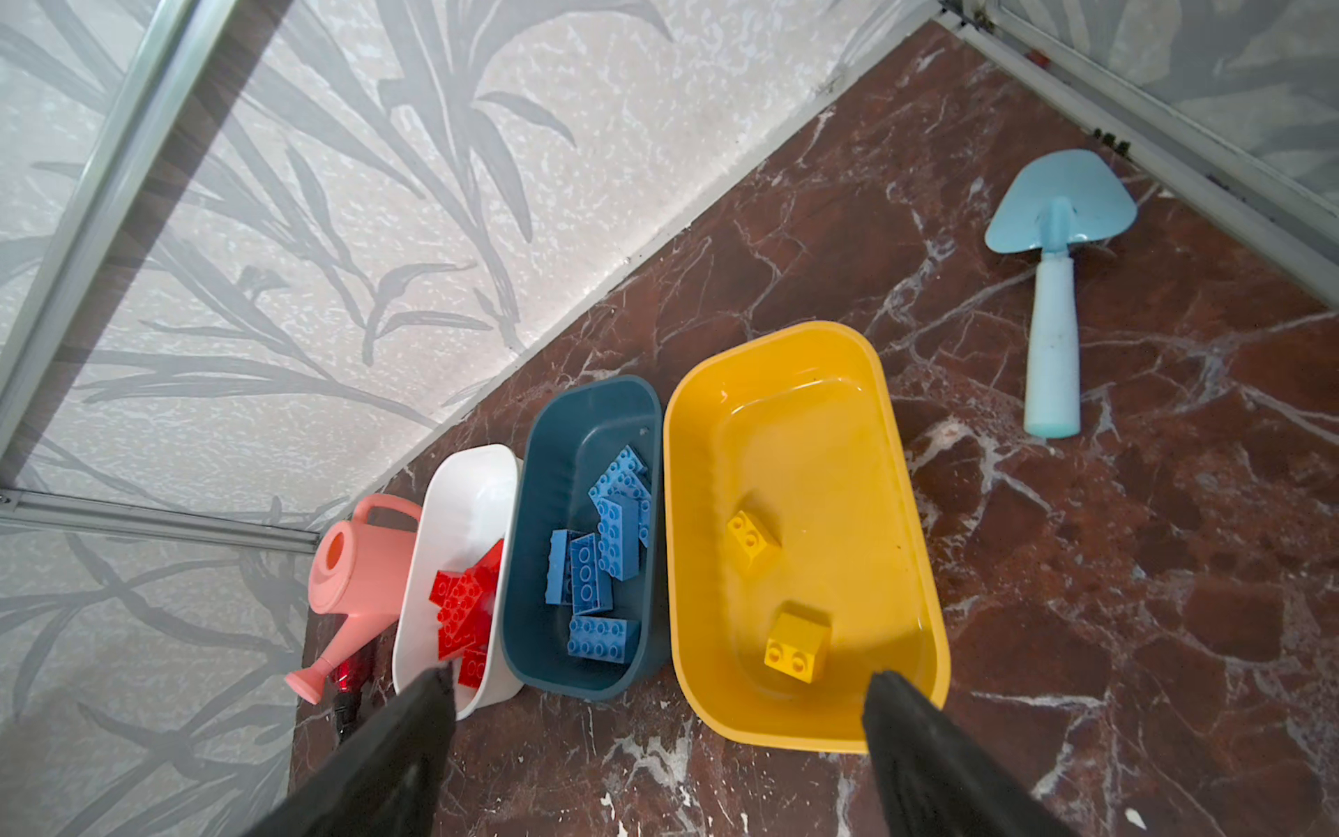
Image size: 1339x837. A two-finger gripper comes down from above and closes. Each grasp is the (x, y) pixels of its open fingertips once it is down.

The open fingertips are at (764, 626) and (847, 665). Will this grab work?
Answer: Yes

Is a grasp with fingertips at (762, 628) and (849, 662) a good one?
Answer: Yes

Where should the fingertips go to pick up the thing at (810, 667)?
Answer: [[766, 629], [844, 661]]

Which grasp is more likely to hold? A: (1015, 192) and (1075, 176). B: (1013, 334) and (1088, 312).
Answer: B

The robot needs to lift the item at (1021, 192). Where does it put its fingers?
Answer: [[1011, 300], [1091, 280]]

